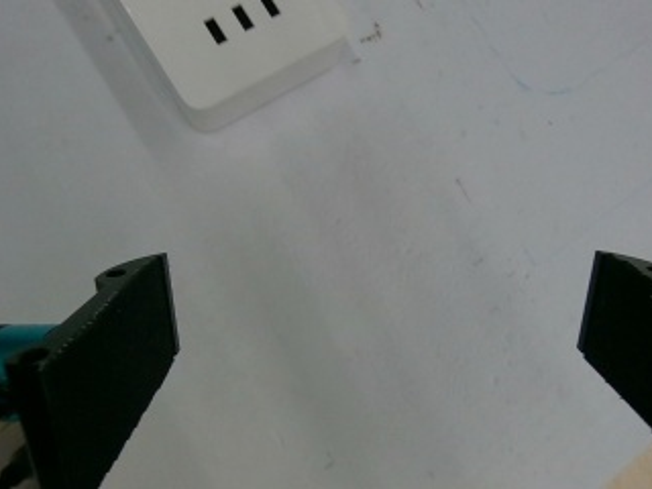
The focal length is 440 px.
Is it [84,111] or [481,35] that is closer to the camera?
[84,111]

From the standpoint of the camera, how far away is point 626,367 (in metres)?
0.085

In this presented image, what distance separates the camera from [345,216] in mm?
229

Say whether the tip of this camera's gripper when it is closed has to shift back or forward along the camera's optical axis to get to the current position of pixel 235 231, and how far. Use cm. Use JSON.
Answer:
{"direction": "forward", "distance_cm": 10.7}

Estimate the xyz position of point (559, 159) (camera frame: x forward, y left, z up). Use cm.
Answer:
(25.2, -13.4, 4.9)

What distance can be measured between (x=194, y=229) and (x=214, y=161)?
0.035 m

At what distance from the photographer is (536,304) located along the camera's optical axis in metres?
0.242

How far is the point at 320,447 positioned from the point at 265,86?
176mm

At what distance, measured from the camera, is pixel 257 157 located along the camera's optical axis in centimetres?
22.4

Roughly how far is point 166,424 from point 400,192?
0.162 m

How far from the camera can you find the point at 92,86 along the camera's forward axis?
0.701 ft

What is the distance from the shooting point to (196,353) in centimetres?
21.1

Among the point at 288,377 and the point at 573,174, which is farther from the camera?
the point at 573,174

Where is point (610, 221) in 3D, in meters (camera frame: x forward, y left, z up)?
(0.255, -0.165, 0.014)

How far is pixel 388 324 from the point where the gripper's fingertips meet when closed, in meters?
0.122

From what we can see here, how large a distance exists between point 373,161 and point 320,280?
0.068 m

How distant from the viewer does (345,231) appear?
228 mm

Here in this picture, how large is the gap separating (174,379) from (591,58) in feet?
0.967

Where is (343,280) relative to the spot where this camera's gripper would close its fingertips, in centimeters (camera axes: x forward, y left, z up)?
(11.3, 0.1, -1.2)

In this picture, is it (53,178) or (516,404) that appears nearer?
(53,178)

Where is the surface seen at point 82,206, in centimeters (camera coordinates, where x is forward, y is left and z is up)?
(20.8, 11.5, 1.8)

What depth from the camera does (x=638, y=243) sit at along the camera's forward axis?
0.842 ft

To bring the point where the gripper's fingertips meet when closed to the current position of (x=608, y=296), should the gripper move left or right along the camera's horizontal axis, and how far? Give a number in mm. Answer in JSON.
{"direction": "right", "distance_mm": 49}

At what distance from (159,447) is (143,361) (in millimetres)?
145

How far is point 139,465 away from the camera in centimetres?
20.3
